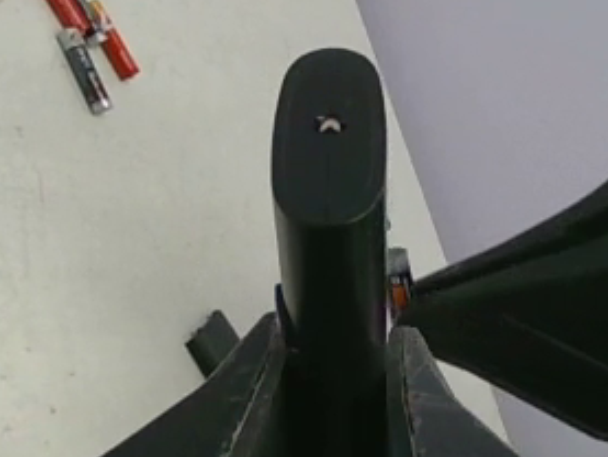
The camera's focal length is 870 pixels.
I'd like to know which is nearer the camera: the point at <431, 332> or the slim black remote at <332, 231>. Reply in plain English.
Comparing how far the point at <431, 332> and the slim black remote at <332, 231> are from the camera, the nearer is the slim black remote at <332, 231>.
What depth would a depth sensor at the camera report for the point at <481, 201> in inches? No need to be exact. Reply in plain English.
The camera is separated from the point at <481, 201> by 35 in.
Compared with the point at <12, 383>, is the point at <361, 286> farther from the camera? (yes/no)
no
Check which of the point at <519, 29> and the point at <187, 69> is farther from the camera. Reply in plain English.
Depth comparison of the point at <519, 29> and the point at <187, 69>: the farther is the point at <519, 29>.
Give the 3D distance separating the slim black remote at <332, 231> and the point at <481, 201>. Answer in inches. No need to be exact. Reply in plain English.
Going straight from the slim black remote at <332, 231> to the point at <481, 201> covers 32 in.
